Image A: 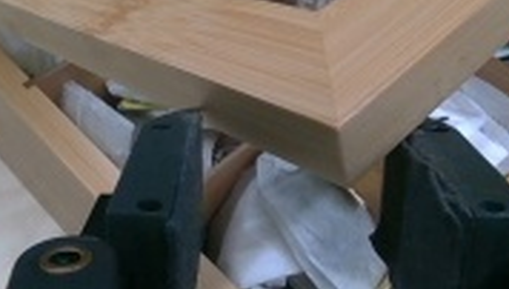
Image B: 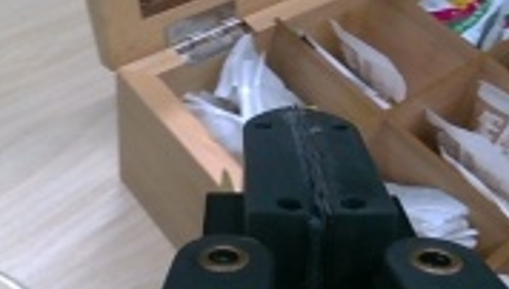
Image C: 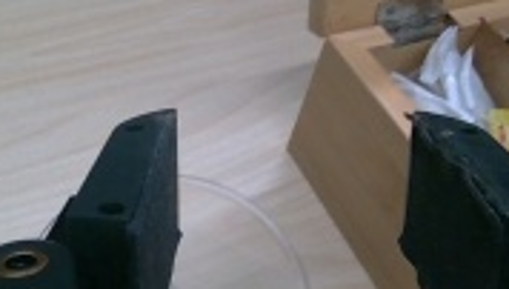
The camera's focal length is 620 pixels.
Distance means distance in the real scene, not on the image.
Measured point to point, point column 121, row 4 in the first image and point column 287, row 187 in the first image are 8.1 cm apart.
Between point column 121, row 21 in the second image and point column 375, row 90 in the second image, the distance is 13.0 cm.
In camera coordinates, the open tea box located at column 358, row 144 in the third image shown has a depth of 25.5 cm.
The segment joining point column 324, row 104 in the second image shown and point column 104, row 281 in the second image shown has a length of 12.5 cm.
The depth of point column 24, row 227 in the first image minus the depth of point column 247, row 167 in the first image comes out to 5.0 cm.
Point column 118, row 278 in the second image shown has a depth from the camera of 27.5 cm.
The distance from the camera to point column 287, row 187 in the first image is 20.4 cm.
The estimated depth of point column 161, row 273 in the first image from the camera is 7.5 cm.
